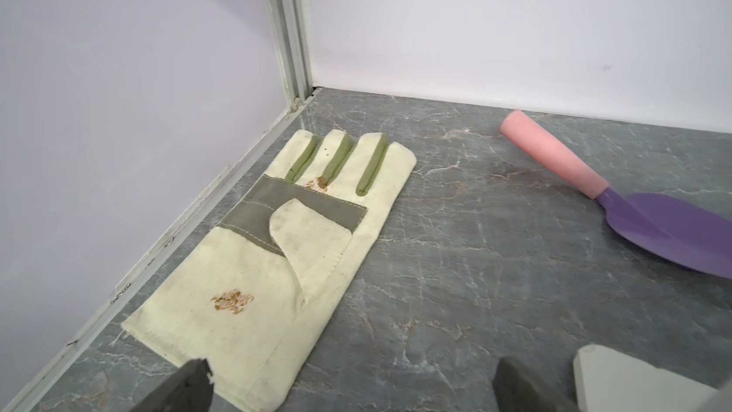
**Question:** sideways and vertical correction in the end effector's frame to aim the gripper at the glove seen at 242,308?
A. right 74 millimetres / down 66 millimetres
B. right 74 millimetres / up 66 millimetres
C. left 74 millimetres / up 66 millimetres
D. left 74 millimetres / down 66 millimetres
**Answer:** D

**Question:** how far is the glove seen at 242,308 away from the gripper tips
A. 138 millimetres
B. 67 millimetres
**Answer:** A

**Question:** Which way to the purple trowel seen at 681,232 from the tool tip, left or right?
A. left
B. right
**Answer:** B

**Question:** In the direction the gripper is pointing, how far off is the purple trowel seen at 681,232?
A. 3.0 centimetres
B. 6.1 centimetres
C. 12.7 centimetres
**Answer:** C

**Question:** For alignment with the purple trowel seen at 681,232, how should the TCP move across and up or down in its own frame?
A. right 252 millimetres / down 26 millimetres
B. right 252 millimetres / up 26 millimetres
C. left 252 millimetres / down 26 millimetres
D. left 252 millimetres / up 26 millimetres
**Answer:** A

